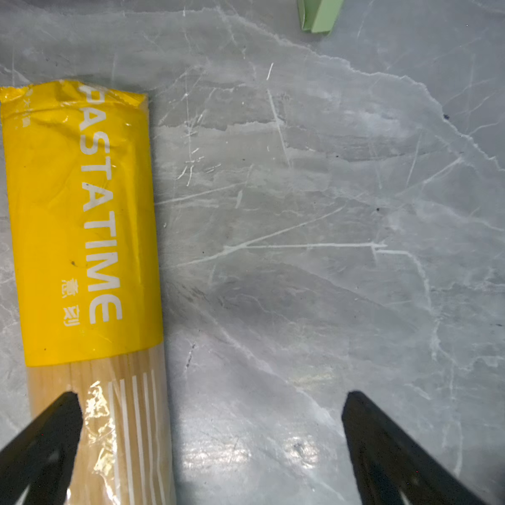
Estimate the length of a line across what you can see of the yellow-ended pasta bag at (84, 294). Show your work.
Physical span ≈ 7.3 cm
Edge pixels: (19, 299), (159, 289)
Span in pixels = sqrt((159 - 19)^2 + (299 - 289)^2) = 140 px
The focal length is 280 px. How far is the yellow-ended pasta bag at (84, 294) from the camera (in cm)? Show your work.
Distance = focal length * physical span / span in pixels = 280 * 7.3 / 140 = 14.6 cm
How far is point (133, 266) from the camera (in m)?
0.149
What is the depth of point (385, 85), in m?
0.186
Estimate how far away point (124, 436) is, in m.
0.132
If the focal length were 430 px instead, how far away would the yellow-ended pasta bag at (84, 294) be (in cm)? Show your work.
Distance = focal length * physical span / span in pixels = 430 * 7.3 / 140 = 22.4 cm
